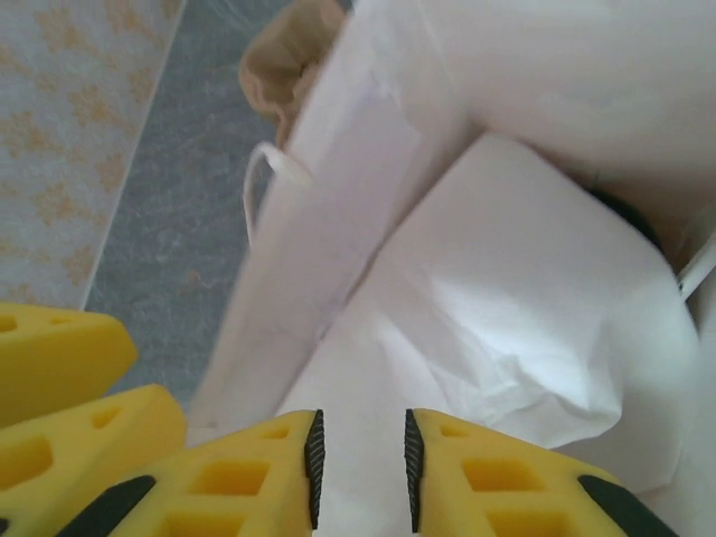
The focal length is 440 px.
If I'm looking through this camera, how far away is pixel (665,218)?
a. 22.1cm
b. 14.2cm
a. 22.1cm
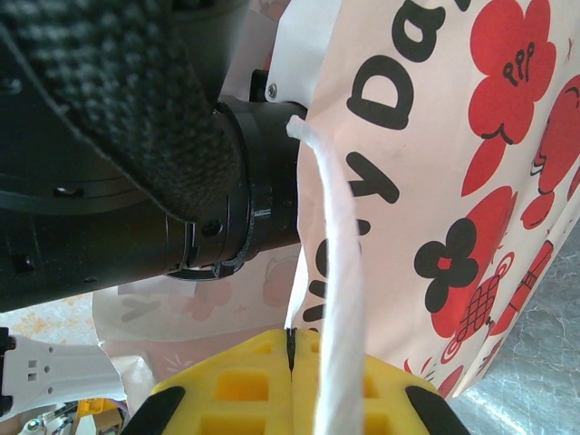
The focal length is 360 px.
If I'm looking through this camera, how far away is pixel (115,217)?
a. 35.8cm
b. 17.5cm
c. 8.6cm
c. 8.6cm
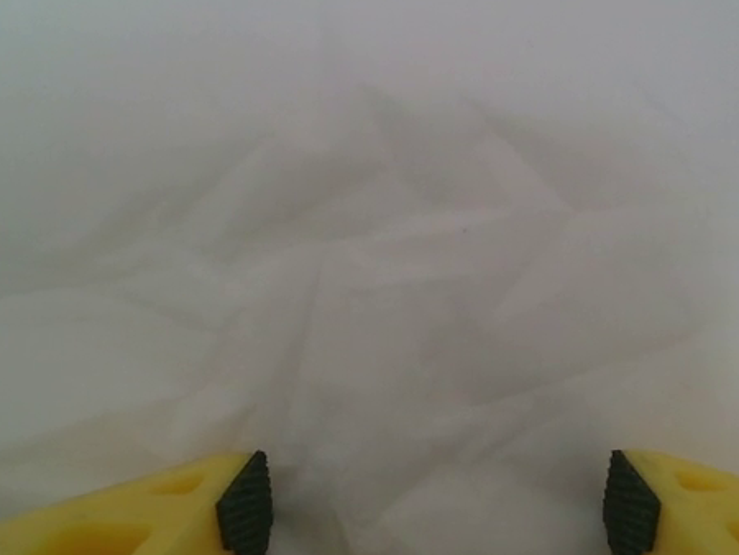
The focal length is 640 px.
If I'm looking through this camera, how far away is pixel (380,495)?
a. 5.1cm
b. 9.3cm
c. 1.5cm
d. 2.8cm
b. 9.3cm
